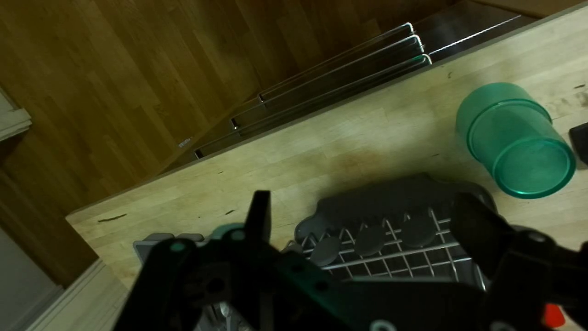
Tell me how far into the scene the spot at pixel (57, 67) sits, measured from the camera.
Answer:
Somewhere near 1.680 m.
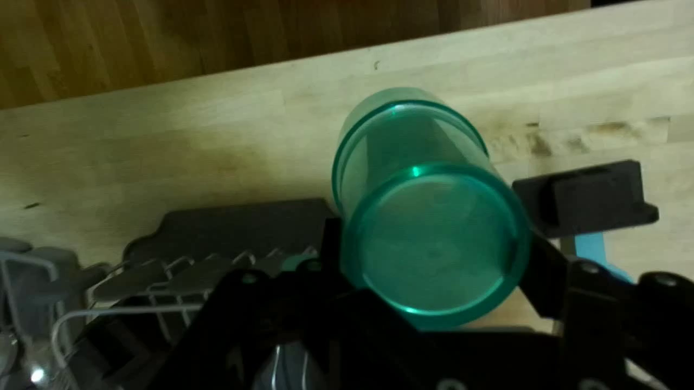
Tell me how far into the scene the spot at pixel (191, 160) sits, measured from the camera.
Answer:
Somewhere near 0.401 m.
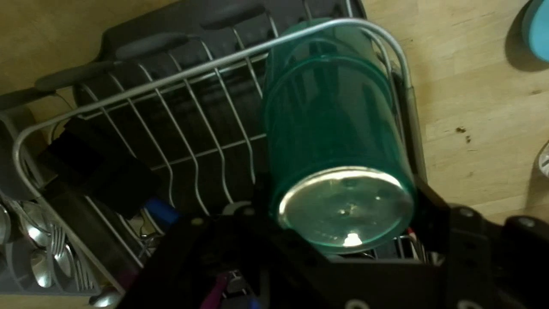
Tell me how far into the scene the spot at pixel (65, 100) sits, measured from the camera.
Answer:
Somewhere near 0.353 m.
